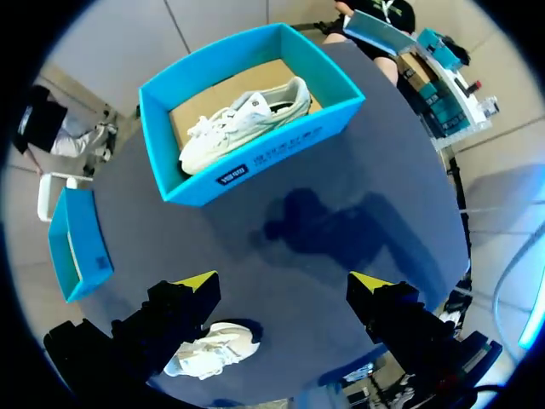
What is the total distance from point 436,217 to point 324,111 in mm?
446

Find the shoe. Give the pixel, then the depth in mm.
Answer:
(214, 350), 265 mm

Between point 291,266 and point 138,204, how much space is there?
422 millimetres

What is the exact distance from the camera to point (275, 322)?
0.358 metres

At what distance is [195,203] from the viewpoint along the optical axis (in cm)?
31.5

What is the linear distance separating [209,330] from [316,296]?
0.282 m

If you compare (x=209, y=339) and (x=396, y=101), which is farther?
(x=396, y=101)

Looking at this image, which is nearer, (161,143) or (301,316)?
(161,143)

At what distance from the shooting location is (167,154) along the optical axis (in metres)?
0.286

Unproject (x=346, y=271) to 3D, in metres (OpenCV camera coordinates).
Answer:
(0.139, 0.139, 0.369)

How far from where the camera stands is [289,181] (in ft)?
1.226

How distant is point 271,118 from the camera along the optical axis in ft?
0.903

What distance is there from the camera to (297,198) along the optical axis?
1.224 feet

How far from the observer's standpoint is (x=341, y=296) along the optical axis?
1.200ft

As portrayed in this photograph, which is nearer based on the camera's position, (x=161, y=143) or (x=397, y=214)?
(x=161, y=143)

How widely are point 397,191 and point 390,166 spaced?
0.064 m

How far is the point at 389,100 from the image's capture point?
39.7 centimetres

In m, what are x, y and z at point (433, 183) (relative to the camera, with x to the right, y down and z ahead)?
(0.439, -0.077, 0.390)
